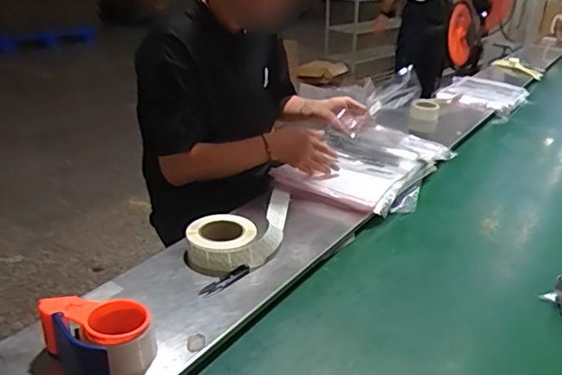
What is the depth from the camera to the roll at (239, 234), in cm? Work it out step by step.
Opposite edges: (185, 259), (286, 219)
True span across the line of sight ≈ 21.2 cm
Span in pixels = √((286 − 185)² + (259 − 219)²) = 109 px
Focal length ≈ 510 px
Distance = focal length × true span / span in pixels = 510 × 21.2 / 109 = 99.2 cm
